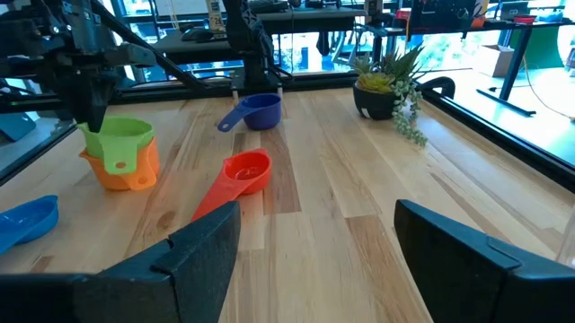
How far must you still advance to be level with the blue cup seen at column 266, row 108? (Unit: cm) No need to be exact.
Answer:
41 cm in the pointing direction.
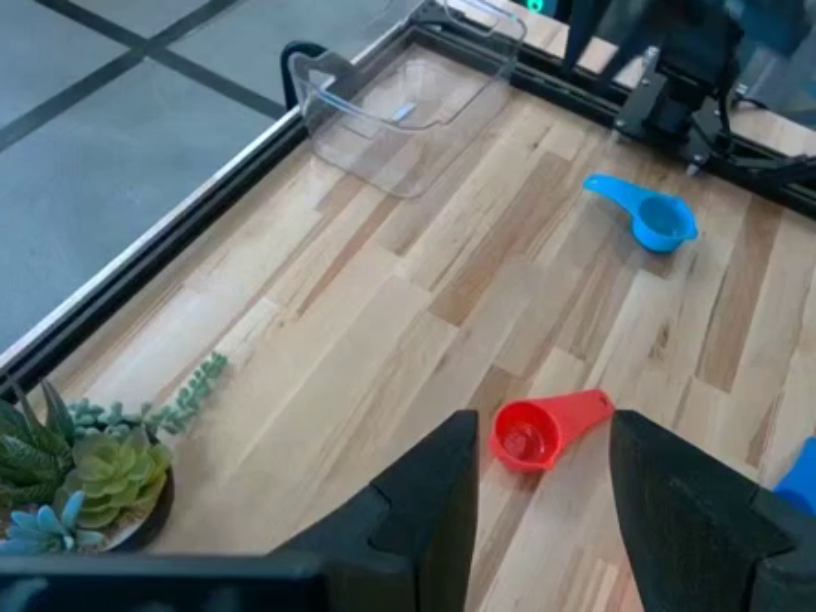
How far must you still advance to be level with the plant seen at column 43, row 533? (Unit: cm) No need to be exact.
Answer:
19 cm in the pointing direction.
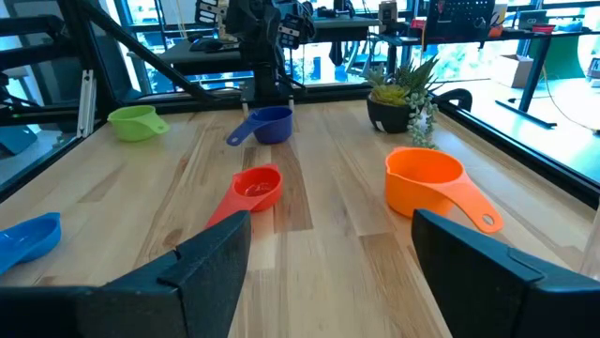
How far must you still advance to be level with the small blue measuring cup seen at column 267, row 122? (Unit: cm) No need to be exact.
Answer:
40 cm in the pointing direction.
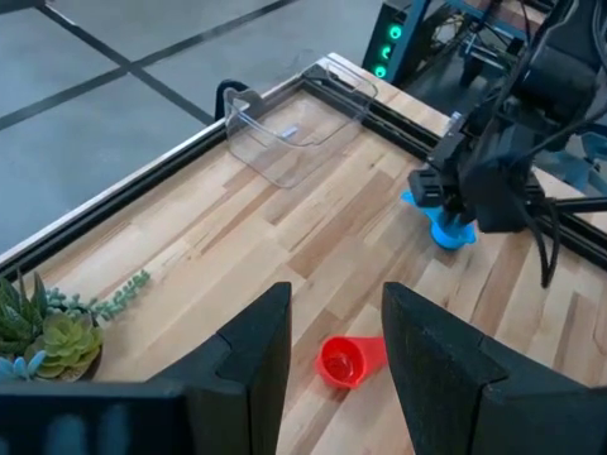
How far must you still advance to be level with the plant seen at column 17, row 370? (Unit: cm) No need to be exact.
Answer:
19 cm in the pointing direction.
